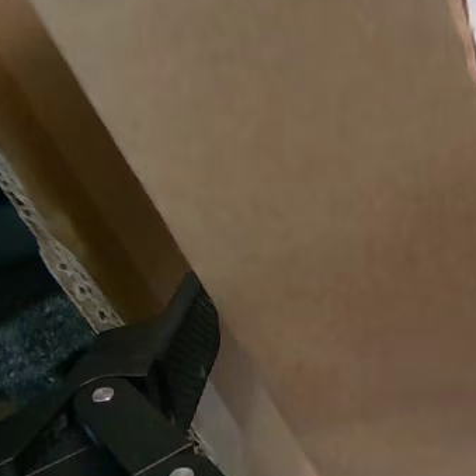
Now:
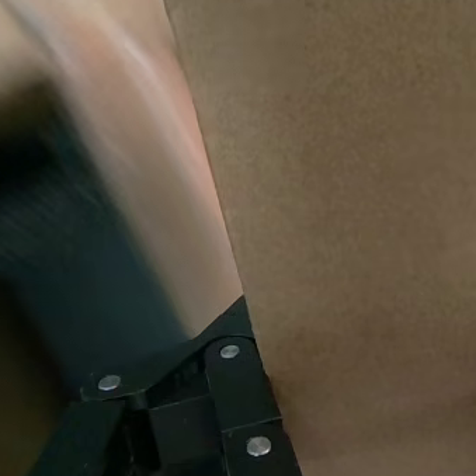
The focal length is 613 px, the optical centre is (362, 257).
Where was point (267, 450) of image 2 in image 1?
on the gripper
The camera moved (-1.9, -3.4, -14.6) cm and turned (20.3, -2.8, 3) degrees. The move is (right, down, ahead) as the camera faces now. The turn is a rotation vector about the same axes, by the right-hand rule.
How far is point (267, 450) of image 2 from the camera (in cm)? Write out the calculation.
In image 1: it moves with the camera, so can't triangulate
Depth by eye ~ 9.6 cm
